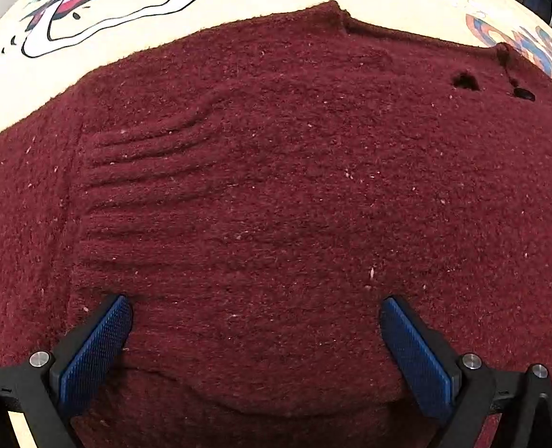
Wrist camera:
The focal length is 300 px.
Guess how far the spot at column 418, row 296 is from the lens. Round it.
Answer:
0.11 m.
Seen from the camera, which is farther off, the spot at column 376, row 256 or the spot at column 228, row 40?
Answer:
The spot at column 228, row 40.
Where along the depth axis is the spot at column 287, row 206, counting from the camera? Round it.
Answer:
0.12 m.
How far away does the spot at column 446, row 363 sit from the point where this was shot? Round it.
Answer:
0.07 m.
Could you estimate how far the spot at column 46, row 56 is from the camera? Round it.
Answer:
0.20 m.
Please determine how far apart the spot at column 46, row 56 and the spot at column 418, row 296 are. Round it.
Answer:
0.37 m.
